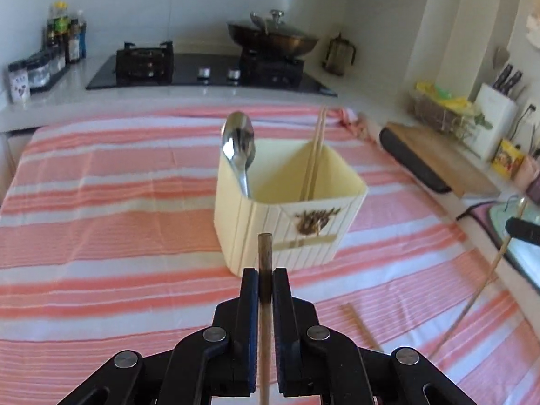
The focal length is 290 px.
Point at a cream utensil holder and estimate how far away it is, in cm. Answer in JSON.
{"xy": [307, 230], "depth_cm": 32.4}
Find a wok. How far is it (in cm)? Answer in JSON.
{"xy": [268, 37], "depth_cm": 76.1}
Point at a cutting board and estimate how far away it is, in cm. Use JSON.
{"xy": [439, 151], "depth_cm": 65.2}
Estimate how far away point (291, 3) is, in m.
1.031
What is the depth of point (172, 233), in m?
0.385
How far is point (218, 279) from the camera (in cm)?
34.6
